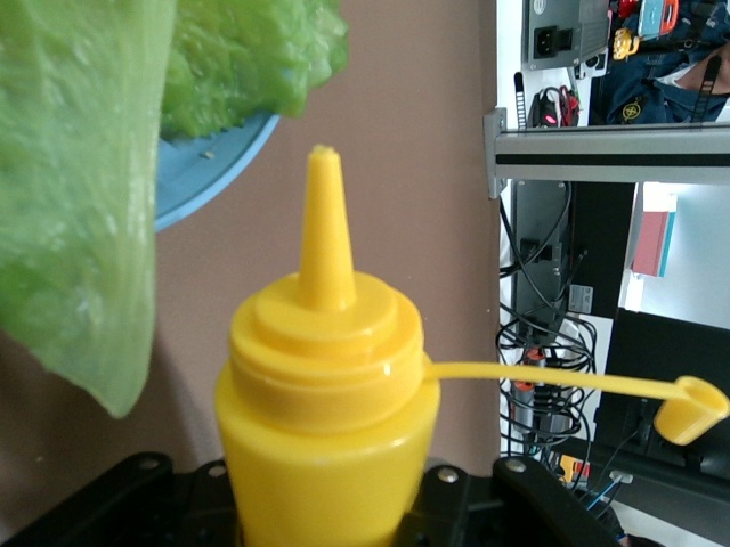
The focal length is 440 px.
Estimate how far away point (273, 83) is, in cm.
12.9
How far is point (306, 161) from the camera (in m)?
0.202
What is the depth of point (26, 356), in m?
0.117
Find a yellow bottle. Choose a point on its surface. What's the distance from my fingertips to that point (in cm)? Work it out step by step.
Where the fingertips would meet: at (338, 436), depth ≈ 16.4 cm
Yellow bottle: at (327, 403), depth ≈ 7.7 cm
Ahead = object depth - fingertip depth = 7.7 - 16.4 = -8.7 cm
Right of the fingertips ≈ 0.4 cm
Down from the fingertips ≈ -3.7 cm
Distance = √(ahead² + right² + down²) = √((-8.7)² + 0.4² + (-3.7)²) = 9.5 cm
